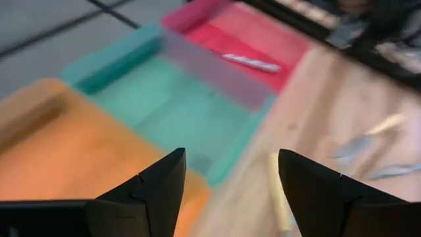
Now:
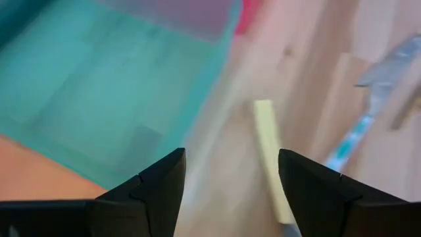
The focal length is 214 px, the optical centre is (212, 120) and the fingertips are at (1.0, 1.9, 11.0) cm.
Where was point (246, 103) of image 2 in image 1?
[265, 153]
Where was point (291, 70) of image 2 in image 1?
[293, 138]
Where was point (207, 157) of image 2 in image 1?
[239, 183]
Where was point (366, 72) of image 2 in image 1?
[338, 149]
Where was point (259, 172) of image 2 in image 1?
[268, 199]
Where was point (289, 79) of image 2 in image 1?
[291, 143]
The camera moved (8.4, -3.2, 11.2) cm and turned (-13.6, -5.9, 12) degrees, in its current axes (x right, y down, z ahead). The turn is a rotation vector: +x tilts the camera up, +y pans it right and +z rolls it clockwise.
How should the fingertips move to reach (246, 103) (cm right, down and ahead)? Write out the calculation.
Match in image 1: (265, 153)
Lens distortion: small
Without the rotation = (265, 153) rotated by (13.6, 5.9, -12) degrees = (289, 88)
Shift in x = 289 − 246 = 43 px
Pixels from centre = 289 − 212 = 77 px
Depth = (focal length × move right − pixels from centre × move ahead) / shift = (214 × 8.4 − 77 × 11.2) / 43 = (1797.6 − 862.4) / 43 = 935.2 / 43 = 21.7 cm
Right of the camera = (x − centre x) × depth / focal length = (246 − 212) × 21.7 / 214 = 3.4 cm
Down from the camera = (y − centre y) × depth / focal length = (103 − 120) × 21.7 / 214 = -1.7 cm
From the fingertips = (right, down, depth) − fingertips = (3.4, -1.7, 21.7) − (1.0, 1.9, 11.0) = (2.4, -3.6, 10.7) cm
If I closed now, would that point be between the fingertips? no
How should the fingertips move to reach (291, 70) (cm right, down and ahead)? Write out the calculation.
Match in image 1: (293, 138)
Lens distortion: small
Without the rotation = (293, 138) rotated by (13.6, 5.9, -12) degrees = (318, 66)
Shift in x = 318 − 291 = 27 px
Pixels from centre = 318 − 212 = 106 px
Depth = (focal length × move right − pixels from centre × move ahead) / shift = (214 × 8.4 − 106 × 11.2) / 27 = (1797.6 − 1187.2) / 27 = 610.4 / 27 = 22.6 cm
Right of the camera = (x − centre x) × depth / focal length = (291 − 212) × 22.6 / 214 = 8.3 cm
Down from the camera = (y − centre y) × depth / focal length = (70 − 120) × 22.6 / 214 = -5.3 cm
From the fingertips = (right, down, depth) − fingertips = (8.3, -5.3, 22.6) − (1.0, 1.9, 11.0) = (7.3, -7.2, 11.6) cm
If I closed now, would that point be between the fingertips? no
